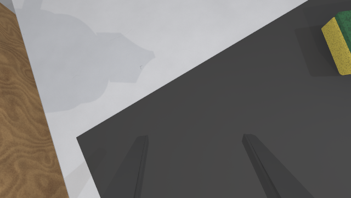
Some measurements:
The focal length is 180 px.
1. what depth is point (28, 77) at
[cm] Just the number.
47.8
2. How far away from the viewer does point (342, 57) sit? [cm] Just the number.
17.3
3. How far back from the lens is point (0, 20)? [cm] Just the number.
48.6
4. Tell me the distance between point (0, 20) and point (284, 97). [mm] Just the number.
696
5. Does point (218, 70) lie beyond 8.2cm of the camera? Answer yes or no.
yes
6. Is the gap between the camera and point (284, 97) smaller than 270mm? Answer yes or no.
yes
